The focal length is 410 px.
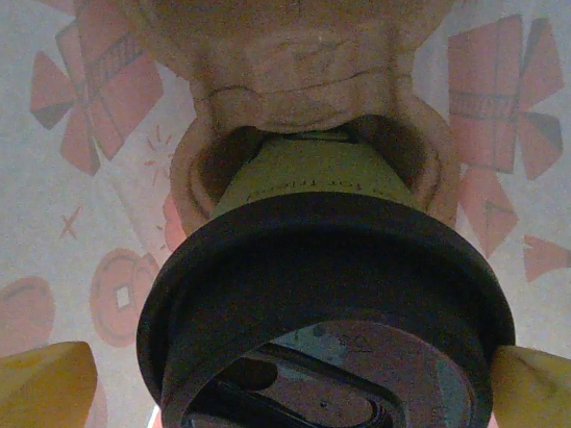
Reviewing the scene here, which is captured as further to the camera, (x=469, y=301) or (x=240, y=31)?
(x=240, y=31)

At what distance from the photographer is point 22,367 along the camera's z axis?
0.256ft

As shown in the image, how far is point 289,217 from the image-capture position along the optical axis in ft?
0.29

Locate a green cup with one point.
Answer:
(311, 171)

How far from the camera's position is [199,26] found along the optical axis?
5.39 inches

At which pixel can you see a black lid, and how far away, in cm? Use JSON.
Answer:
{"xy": [320, 318], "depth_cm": 7.6}

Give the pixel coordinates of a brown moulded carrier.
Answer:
(279, 61)

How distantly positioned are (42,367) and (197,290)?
0.108 ft

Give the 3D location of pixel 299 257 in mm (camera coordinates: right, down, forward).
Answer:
(3, 9, 85)

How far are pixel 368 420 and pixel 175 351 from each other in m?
0.05

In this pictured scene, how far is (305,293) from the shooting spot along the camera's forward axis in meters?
0.08

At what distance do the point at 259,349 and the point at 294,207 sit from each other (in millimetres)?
31

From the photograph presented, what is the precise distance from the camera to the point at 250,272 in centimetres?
8.7

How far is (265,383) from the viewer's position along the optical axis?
0.293 ft

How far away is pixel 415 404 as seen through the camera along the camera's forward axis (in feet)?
0.29

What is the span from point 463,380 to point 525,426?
15 millimetres

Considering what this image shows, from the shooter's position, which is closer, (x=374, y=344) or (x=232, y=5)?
(x=374, y=344)

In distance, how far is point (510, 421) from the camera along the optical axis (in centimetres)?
8.7

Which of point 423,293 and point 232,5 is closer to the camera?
point 423,293

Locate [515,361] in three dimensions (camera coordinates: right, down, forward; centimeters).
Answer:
(4.8, 3.1, 8.4)
